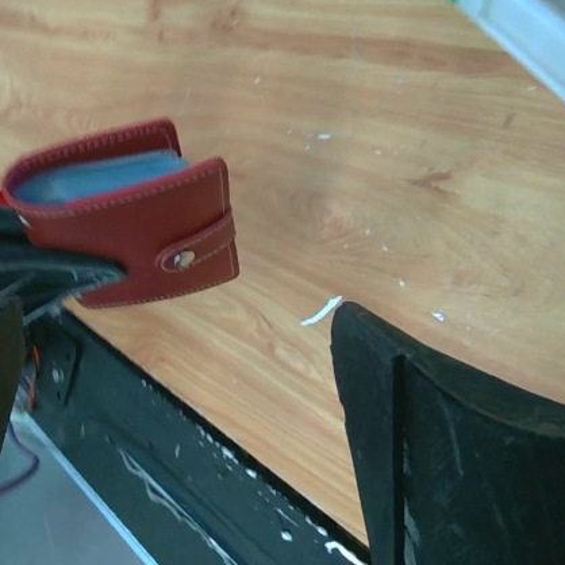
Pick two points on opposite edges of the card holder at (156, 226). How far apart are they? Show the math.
Physical size ≈ 8.1 cm
Edges: (29, 240), (229, 192)
Size in pixels = √((229 - 29)² + (240 - 192)²) = 206 px
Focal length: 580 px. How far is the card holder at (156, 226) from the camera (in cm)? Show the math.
Distance = focal length × physical size / size in pixels = 580 × 8.1 / 206 = 22.8 cm
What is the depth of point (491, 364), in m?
0.281
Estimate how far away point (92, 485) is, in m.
0.500
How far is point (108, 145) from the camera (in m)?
0.215
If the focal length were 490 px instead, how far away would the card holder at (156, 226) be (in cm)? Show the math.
Distance = focal length × physical size / size in pixels = 490 × 8.1 / 206 = 19.3 cm
